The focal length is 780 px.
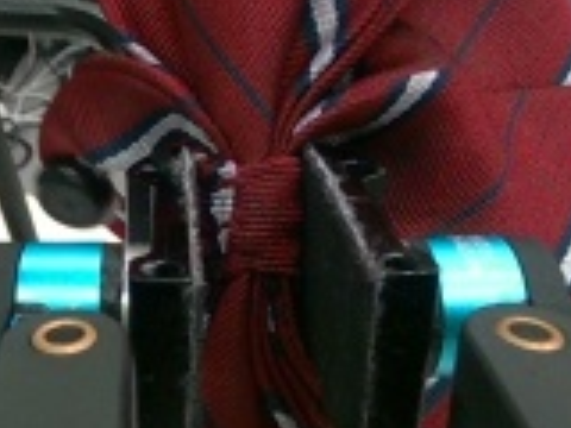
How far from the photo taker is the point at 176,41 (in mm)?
87

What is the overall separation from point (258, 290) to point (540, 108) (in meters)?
0.045

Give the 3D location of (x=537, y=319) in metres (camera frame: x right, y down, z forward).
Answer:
(0.021, 0.009, 0.071)

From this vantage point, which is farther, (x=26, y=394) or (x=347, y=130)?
(x=347, y=130)

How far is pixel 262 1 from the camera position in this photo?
83mm

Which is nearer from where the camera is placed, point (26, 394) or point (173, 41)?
point (26, 394)

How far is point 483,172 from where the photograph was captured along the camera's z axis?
0.101 metres

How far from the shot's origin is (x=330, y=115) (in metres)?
0.092

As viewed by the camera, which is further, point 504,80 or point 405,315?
point 504,80

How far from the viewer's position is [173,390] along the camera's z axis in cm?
7.6

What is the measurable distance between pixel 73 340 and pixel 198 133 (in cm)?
3.4

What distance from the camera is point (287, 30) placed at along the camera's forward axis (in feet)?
0.279

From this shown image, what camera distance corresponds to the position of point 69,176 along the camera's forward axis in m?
0.109

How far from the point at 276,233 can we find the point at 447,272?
0.87 inches

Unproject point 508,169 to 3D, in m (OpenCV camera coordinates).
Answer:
(0.028, -0.006, 0.103)

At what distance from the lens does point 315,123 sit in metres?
0.092

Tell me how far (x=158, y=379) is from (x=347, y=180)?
0.030 m

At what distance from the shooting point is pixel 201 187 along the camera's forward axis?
0.297ft

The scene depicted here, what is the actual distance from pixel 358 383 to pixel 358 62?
3.7cm

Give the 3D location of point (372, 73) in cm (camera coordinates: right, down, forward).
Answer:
(1.0, -1.7, 9.5)
